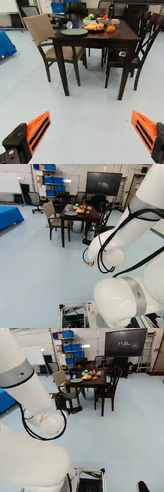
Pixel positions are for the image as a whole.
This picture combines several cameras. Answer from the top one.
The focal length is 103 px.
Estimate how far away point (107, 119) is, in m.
1.050
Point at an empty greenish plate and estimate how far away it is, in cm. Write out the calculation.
Location: (74, 31)
Opposite edges: (61, 32), (87, 32)
Size in the image = 87 − 61 = 26 px
True size ≈ 24.0 cm
Depth = focal length × true size / size in the image = 103 × 24.0 / 26 = 95.1 cm
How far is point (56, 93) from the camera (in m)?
1.340
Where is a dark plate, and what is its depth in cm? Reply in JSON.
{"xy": [97, 31], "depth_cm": 101.3}
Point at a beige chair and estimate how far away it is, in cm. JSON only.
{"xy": [40, 28], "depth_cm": 117.3}
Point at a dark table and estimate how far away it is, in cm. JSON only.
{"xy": [108, 36], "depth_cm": 86.3}
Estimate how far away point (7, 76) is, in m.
1.701
